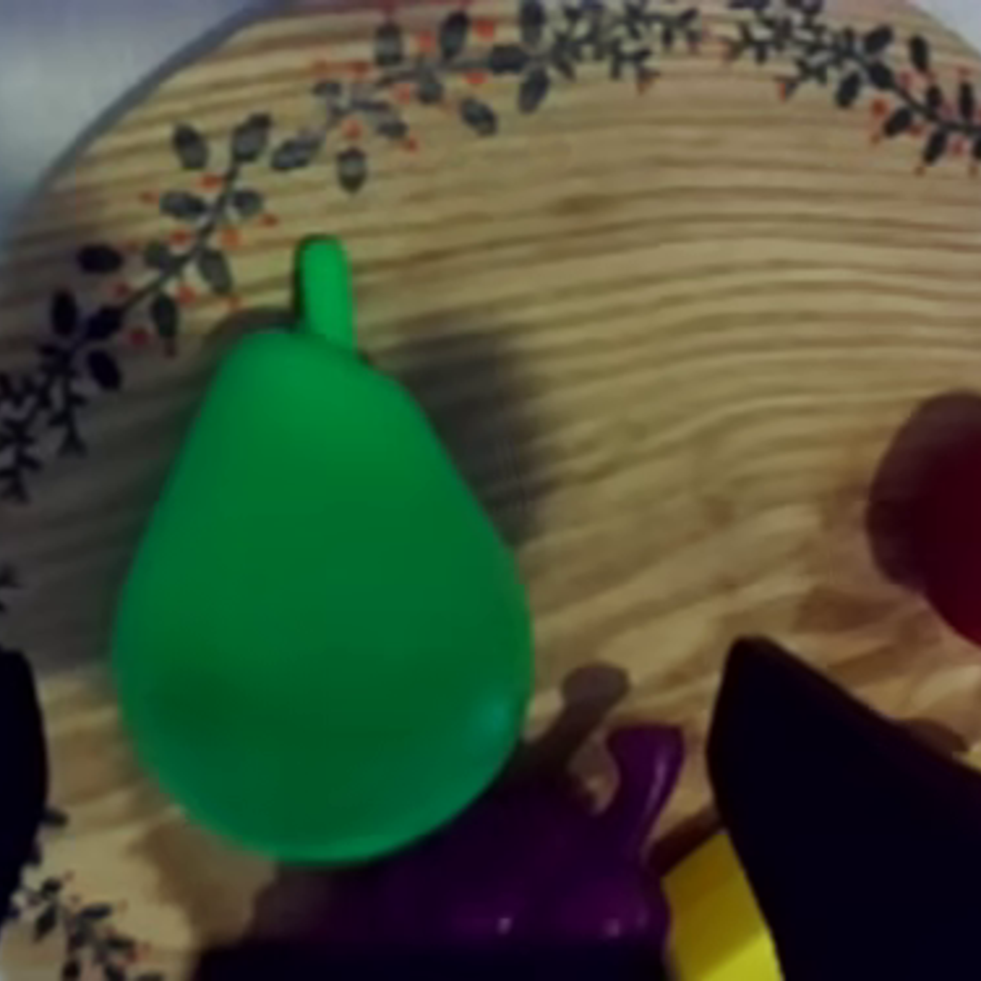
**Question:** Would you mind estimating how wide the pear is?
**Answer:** About 2.5 in

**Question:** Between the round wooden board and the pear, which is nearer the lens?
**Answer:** The pear

